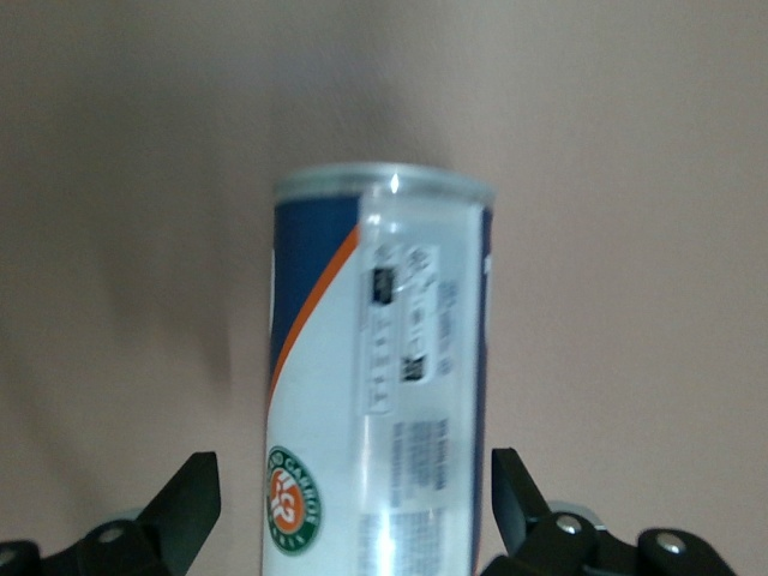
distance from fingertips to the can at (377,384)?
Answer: Roughly 2 inches.
